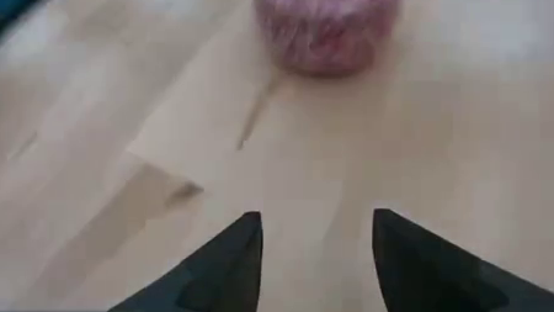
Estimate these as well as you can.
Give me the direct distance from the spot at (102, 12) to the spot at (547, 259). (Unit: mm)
225 millimeters.
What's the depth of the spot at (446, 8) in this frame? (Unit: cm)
20.0 centimeters.
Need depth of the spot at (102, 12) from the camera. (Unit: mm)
208 millimeters.
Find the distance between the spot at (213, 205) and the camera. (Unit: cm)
14.9 centimeters.
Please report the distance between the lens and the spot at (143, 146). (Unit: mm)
163 millimeters.
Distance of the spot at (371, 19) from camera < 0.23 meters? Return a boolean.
True
